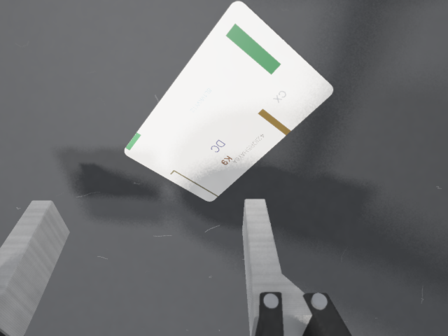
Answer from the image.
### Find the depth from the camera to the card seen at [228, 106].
I'd say 131 mm.

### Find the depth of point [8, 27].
I'd say 114 mm.

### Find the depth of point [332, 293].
I'd say 227 mm.

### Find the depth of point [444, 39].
I'd say 114 mm.

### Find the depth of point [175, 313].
I'd say 250 mm.

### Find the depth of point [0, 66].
I'd say 123 mm.

